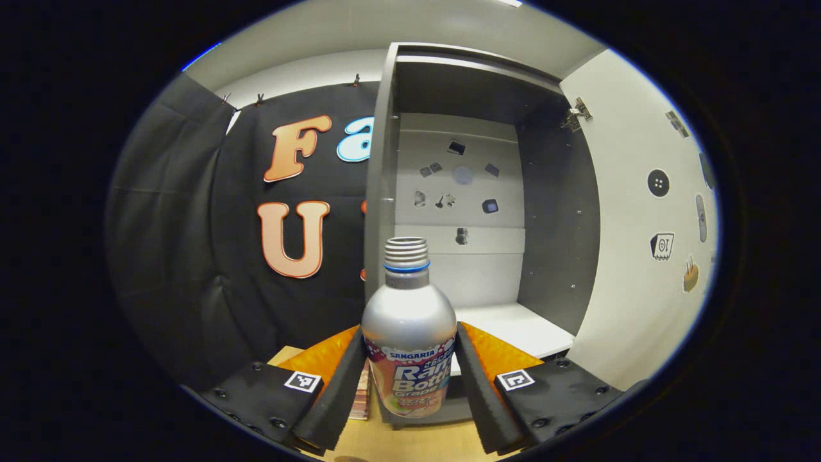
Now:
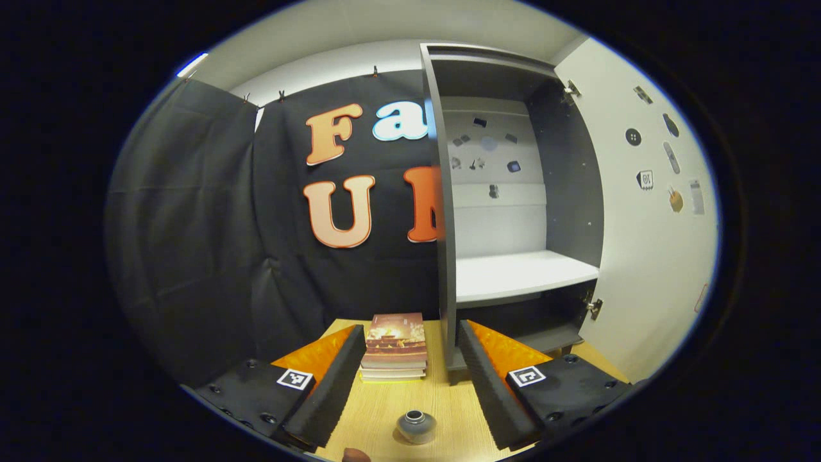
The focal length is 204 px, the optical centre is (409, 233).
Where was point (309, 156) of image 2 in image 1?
[267, 171]
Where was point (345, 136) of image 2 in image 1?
[307, 152]
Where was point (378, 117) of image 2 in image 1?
[346, 133]
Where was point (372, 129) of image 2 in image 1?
[337, 147]
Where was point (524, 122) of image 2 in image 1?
[512, 151]
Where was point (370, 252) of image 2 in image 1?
[320, 285]
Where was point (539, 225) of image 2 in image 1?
[511, 277]
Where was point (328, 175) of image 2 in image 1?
[283, 196]
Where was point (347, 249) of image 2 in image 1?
[296, 280]
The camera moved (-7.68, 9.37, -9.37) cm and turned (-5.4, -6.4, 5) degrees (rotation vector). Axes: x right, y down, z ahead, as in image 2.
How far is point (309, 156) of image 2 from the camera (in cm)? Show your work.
Match in image 1: (267, 171)
Lens distortion: too large to triangulate
Estimated depth ≈ 81.1 cm
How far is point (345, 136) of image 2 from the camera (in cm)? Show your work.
Match in image 1: (307, 152)
Lens distortion: too large to triangulate
Estimated depth ≈ 79.4 cm
